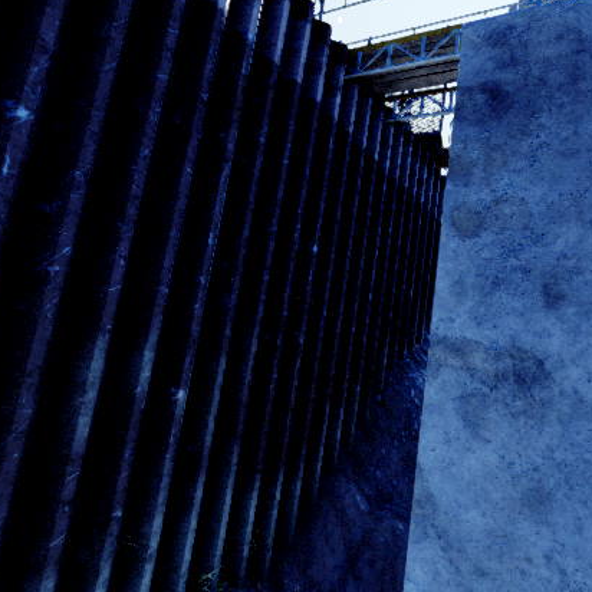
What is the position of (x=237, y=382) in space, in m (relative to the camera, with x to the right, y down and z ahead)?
(-0.67, 0.99, 5.56)

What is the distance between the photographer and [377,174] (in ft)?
27.2

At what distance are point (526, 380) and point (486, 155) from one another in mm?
788

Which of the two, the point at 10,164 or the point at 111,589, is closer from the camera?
the point at 10,164

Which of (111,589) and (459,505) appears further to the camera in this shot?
(111,589)

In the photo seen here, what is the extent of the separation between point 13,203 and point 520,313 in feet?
11.2

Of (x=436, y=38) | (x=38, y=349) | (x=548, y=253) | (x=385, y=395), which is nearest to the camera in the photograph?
(x=548, y=253)

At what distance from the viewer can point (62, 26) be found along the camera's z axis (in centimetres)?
349

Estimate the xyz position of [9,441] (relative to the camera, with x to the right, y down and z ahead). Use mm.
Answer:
(-2029, 1016, 3511)

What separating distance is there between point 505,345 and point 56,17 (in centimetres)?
386

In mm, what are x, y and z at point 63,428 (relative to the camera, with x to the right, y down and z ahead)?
(-1838, 1036, 3897)

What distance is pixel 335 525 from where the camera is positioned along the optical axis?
696 cm

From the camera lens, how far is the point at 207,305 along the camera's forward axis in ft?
16.9

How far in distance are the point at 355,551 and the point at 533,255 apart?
6.49m

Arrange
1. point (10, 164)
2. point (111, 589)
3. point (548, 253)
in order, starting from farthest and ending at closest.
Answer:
point (111, 589)
point (10, 164)
point (548, 253)

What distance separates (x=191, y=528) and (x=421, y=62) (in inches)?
253

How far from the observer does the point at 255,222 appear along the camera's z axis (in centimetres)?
567

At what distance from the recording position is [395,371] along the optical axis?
926 centimetres

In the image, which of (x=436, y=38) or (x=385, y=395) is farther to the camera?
(x=385, y=395)

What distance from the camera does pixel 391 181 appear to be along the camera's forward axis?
871 centimetres

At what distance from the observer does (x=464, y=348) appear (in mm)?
1545

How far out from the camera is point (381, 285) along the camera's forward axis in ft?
28.1

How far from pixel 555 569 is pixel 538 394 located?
0.48m
